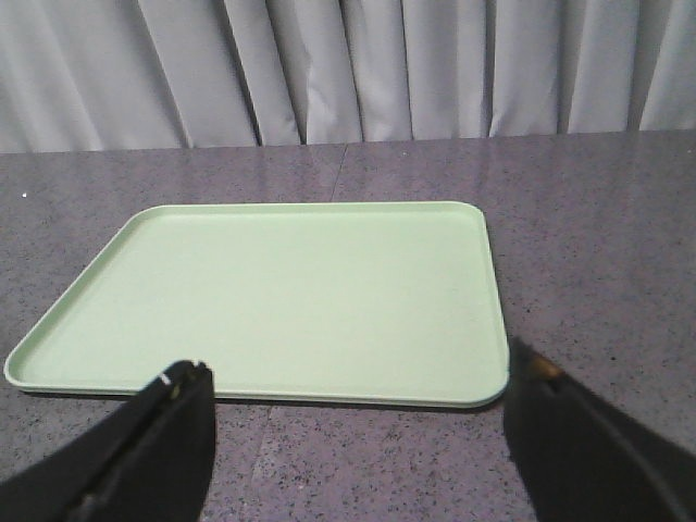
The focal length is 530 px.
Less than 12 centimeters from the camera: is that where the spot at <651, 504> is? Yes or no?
Yes
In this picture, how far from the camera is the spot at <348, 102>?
It's 73.1 centimeters away.
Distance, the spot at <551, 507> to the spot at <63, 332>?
It's about 45.4 centimeters.
